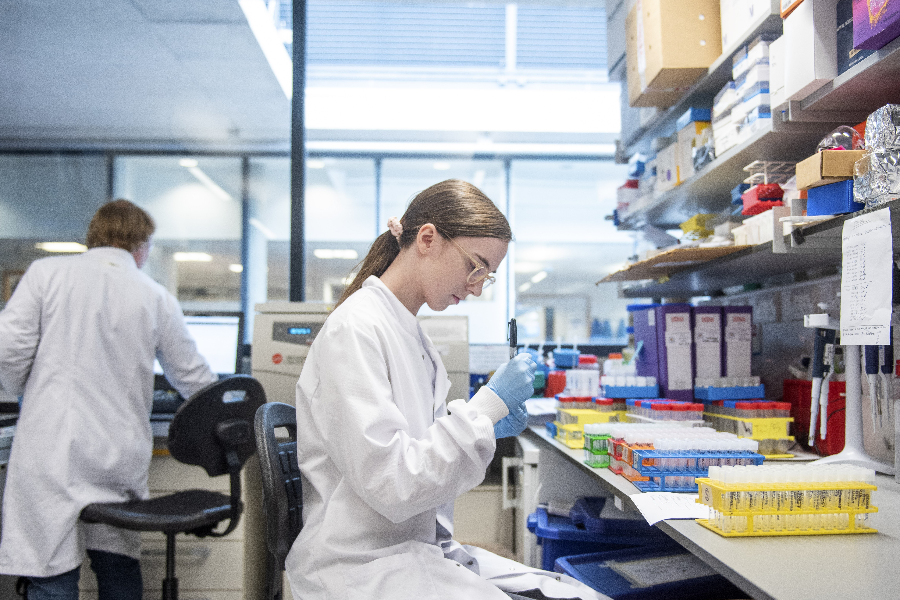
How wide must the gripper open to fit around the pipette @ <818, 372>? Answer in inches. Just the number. 1.5
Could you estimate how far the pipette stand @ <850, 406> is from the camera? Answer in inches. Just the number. 55.3
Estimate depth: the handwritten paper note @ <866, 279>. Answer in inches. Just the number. 47.0
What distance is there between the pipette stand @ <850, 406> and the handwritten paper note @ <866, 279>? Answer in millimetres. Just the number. 324
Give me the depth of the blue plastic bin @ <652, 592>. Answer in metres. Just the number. 1.332
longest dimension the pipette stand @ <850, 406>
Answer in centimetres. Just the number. 30.9
